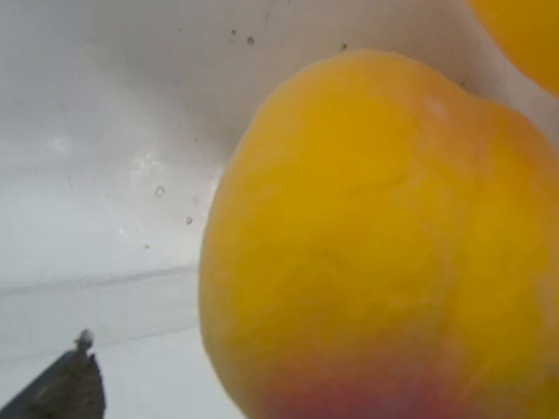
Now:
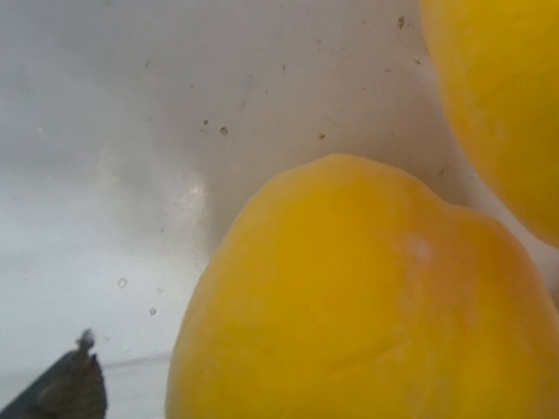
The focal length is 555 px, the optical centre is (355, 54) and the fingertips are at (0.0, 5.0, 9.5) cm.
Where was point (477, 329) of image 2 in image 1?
[492, 176]
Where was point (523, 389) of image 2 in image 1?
[540, 225]
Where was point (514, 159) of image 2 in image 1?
out of view
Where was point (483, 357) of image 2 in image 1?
[497, 198]
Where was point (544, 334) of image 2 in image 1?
out of view
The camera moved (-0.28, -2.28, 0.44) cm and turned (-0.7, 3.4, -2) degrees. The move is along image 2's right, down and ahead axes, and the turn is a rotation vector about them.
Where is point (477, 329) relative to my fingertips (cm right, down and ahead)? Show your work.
In image 1: (492, 176)
Lens distortion: small
Without the rotation = (492, 176) rotated by (0.7, -3.4, 2) degrees = (453, 171)
Shift in y = 171 - 329 = -158 px
Pixels from centre = 171 - 54 = 117 px
Depth = (focal length · move down - pixels from centre · move ahead) / shift = (555 · (-2.28) - 117 · 0.44) / (-158) = (-1265.4 - 51.48) / (-158) = -1316.88 / (-158) = 8.3 cm
Right of the camera ≈ 1.8 cm
Down from the camera ≈ 3.9 cm
From the fingertips = (right, down, depth) - fingertips = (1.8, 3.9, 8.3) - (0.0, 5.0, 9.5) = (1.8, -1.1, -1.2) cm
Between the fingers? maybe
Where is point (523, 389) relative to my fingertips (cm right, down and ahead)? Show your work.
In image 1: (540, 225)
Lens distortion: small
Without the rotation = (540, 225) rotated by (0.7, -3.4, 2) degrees = (498, 220)
Shift in y = 220 - 389 = -169 px
Pixels from centre = 220 - 54 = 166 px
Depth = (focal length · move down - pixels from centre · move ahead) / shift = (555 · (-2.28) - 166 · 0.44) / (-169) = (-1265.4 - 73.04) / (-169) = -1338.44 / (-169) = 7.9 cm
Right of the camera ≈ 2.4 cm
Down from the camera ≈ 4.5 cm
From the fingertips = (right, down, depth) - fingertips = (2.4, 4.5, 7.9) - (0.0, 5.0, 9.5) = (2.4, -0.5, -1.6) cm
Between the fingers? maybe
